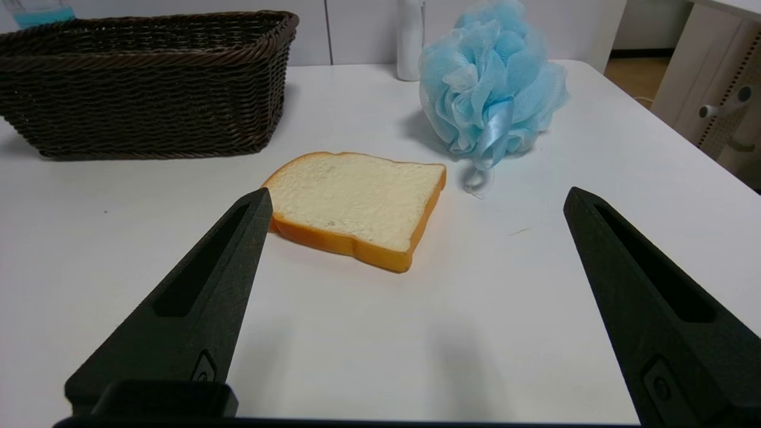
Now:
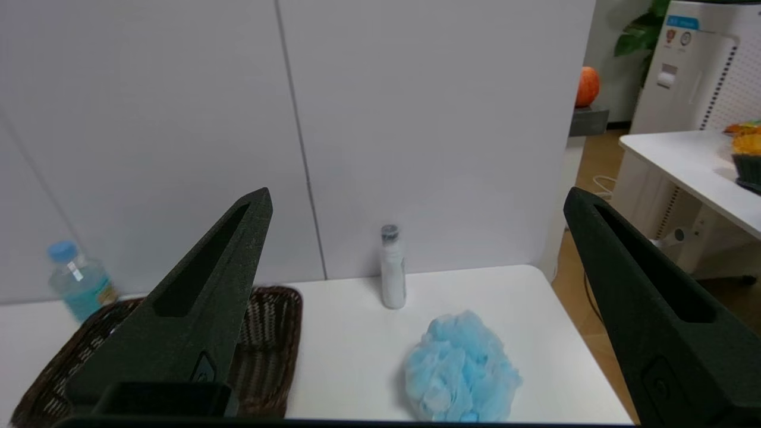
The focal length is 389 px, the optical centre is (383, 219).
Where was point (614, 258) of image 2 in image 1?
on the gripper
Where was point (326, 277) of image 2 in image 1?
[331, 62]
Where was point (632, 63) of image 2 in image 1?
out of view
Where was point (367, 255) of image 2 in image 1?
[384, 32]
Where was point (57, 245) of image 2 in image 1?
out of view
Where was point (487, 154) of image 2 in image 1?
out of view
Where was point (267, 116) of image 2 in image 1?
out of view
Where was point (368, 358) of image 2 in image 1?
[376, 110]
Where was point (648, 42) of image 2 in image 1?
out of view
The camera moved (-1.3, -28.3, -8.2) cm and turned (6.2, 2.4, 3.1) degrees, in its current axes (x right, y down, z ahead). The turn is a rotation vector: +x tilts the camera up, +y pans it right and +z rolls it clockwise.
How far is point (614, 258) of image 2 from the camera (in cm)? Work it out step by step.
In image 1: it moves with the camera, so can't triangulate
Depth: about 9.7 cm
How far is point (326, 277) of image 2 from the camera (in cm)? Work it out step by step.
In image 1: (331, 62)
Lens distortion: small
With the camera's turn undone = (331, 62) rotated by (-6.2, -2.4, -3.1) degrees = (309, 112)
Shift in y = 112 - 277 = -165 px
Pixels from centre = 112 - 219 = -107 px
Depth = (focal length * move down - pixels from centre * move ahead) / shift = (389 * (-28.3) - (-107) * (-8.2)) / (-165) = (-11008.7 - 877.4) / (-165) = -11886.1 / (-165) = 72.0 cm
